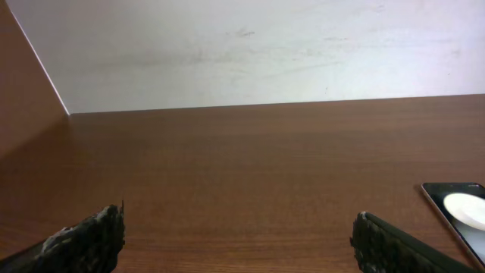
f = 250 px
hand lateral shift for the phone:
right: 247 mm
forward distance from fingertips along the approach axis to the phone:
120 mm
